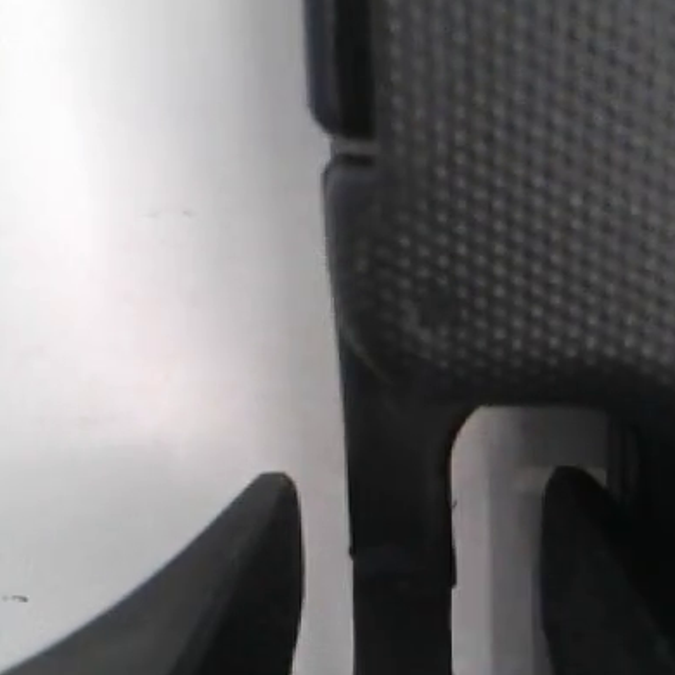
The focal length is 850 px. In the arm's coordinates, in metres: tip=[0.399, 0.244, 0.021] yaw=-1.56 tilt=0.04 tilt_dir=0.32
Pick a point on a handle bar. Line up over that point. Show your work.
Handle bar: at (397, 539)
Going straight down, the gripper lands at: (419, 578)
Offset right in the image ≈ -0.003 m
Offset up in the image ≈ 0.006 m
Image right, in the arm's axes = (cos(yaw), sin(yaw)) = (cos(-1.56), sin(-1.56)) = (0.011, -1.000)
Image up, in the arm's axes = (-sin(yaw), cos(yaw)) = (1.000, 0.011)
Move = offset right × image right + offset up × image up = -0.003 × (0.011, -1.000) + 0.006 × (1.000, 0.011) = (0.006, 0.003) m
Goal = tip + move = (0.399, 0.244) + (0.006, 0.003) = (0.405, 0.247) m
Distance to move = √(0.006² + 0.003²) = 0.007 m
Lined up already (within 0.02 m)? 0.007 < 0.02, so yes
